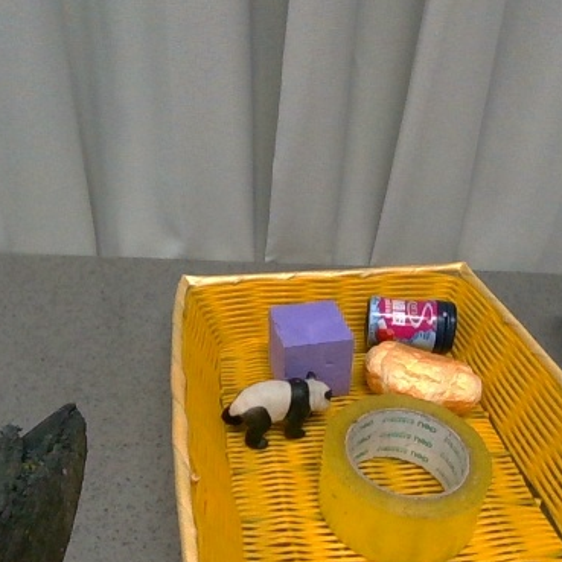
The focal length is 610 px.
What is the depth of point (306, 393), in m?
0.47
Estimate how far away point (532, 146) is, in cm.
66.3
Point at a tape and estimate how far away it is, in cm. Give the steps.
Location: (407, 532)
Opposite edges: (322, 466), (484, 496)
Size in the image = sqrt((484 - 322)^2 + (496 - 466)^2) = 165 px
Physical size: about 10.3 cm
Depth = focal length * physical size / size in the image = 610 * 10.3 / 165 = 38.1 cm
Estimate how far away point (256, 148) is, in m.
0.67
